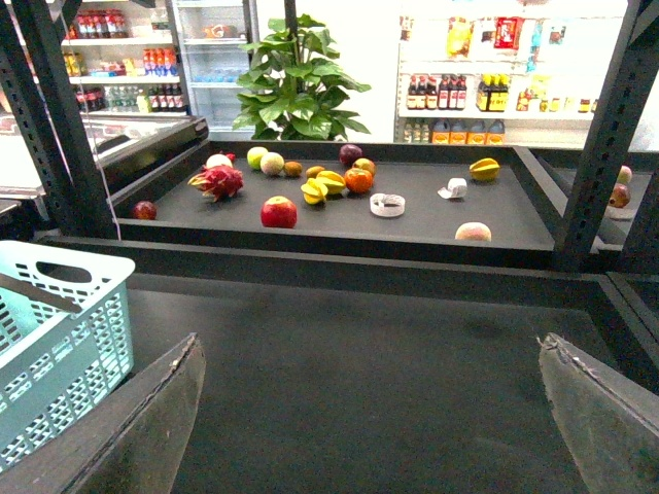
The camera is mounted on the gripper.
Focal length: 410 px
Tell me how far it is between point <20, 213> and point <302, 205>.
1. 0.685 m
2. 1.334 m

1. 0.685 m

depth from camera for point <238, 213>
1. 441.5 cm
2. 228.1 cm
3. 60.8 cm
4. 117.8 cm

4. 117.8 cm

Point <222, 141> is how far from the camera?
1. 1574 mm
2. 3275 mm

1. 1574 mm

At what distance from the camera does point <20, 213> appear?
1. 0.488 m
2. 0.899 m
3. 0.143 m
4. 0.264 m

2. 0.899 m

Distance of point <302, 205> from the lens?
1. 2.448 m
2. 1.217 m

2. 1.217 m

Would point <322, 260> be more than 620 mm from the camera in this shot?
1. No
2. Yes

2. Yes

